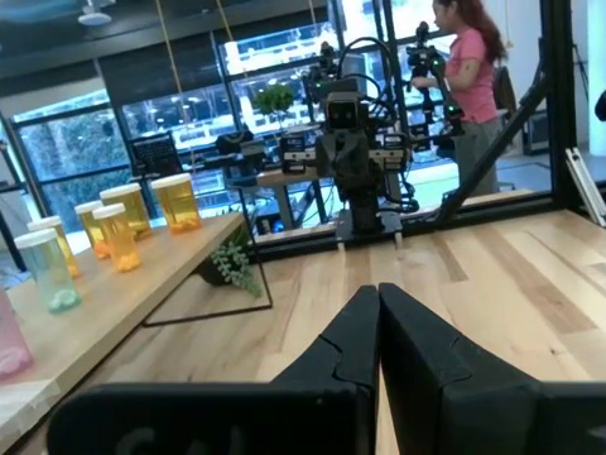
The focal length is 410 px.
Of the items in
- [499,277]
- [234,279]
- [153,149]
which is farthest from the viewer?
[153,149]

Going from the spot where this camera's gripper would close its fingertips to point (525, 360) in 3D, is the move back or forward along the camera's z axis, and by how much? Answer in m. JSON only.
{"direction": "forward", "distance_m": 0.251}

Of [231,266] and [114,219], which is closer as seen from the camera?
[114,219]

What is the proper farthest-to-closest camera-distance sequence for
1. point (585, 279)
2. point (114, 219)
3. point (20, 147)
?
1. point (20, 147)
2. point (585, 279)
3. point (114, 219)

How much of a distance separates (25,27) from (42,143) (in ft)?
3.77

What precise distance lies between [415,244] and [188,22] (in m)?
4.31

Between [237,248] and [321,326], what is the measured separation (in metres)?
0.25

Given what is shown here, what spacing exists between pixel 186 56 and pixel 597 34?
3.86 meters

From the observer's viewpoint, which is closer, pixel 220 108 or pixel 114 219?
pixel 114 219

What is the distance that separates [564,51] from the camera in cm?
63.0

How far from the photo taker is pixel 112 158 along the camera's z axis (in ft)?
15.03

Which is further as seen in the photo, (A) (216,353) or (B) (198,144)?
(B) (198,144)

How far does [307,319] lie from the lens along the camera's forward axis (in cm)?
54.0

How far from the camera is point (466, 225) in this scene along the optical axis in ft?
2.40

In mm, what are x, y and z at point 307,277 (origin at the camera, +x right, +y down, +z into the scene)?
(9, 82, 675)

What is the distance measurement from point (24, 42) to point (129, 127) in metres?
1.29

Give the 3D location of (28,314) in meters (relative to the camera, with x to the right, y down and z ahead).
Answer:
(-0.221, 0.070, 0.346)

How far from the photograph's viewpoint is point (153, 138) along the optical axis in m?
4.34

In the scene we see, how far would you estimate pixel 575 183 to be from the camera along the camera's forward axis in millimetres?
656

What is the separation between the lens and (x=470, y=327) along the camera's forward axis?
0.43 metres

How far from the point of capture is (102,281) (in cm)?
39.0

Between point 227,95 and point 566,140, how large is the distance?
4.04 meters

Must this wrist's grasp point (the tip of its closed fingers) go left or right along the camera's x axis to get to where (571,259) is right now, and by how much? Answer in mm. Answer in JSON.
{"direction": "right", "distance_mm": 342}

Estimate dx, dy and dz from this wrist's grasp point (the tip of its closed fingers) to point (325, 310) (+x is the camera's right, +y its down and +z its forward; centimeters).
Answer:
(1.1, 9.2, 44.4)

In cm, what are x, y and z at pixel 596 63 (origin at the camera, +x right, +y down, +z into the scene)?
(258.5, -144.5, 337.3)

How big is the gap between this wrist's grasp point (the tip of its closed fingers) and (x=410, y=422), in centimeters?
3.9

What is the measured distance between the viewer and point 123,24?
4.28m
